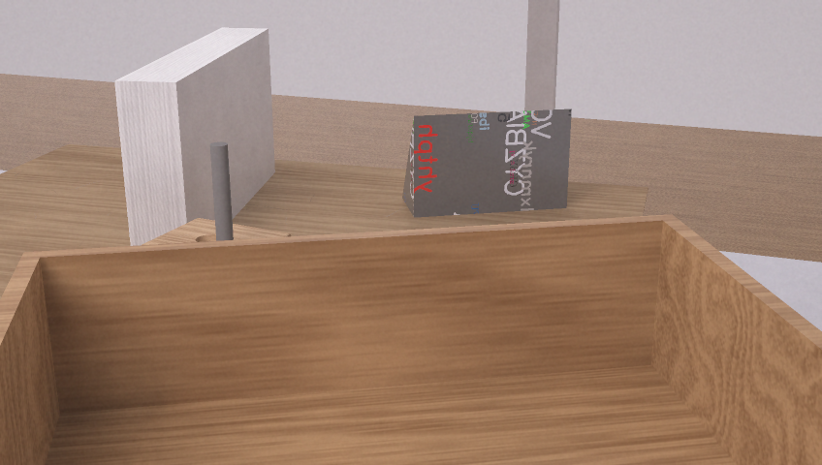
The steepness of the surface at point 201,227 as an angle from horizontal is 0°.
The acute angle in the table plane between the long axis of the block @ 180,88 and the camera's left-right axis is 82°.
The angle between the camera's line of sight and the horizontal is 19°.
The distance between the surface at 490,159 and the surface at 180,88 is 22 centimetres.
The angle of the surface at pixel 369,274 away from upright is 0°.
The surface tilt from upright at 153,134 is 0°.
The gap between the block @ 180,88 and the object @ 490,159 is 11 centimetres.
